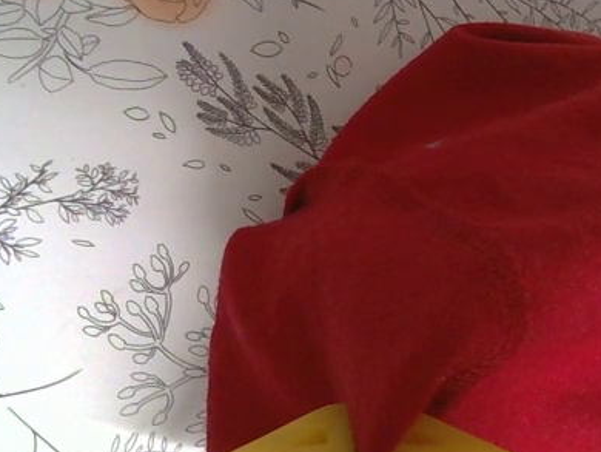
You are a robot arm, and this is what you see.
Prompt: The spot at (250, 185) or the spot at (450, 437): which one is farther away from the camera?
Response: the spot at (250, 185)

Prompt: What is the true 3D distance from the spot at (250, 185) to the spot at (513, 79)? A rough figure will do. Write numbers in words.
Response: eight centimetres

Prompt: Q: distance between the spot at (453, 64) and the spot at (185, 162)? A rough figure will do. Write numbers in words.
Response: nine centimetres

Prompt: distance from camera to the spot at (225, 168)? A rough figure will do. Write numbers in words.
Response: eighteen centimetres

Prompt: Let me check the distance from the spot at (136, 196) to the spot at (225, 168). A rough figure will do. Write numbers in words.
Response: three centimetres

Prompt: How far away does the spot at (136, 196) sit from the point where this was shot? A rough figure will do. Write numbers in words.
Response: eighteen centimetres

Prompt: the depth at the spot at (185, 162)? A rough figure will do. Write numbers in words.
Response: eighteen centimetres

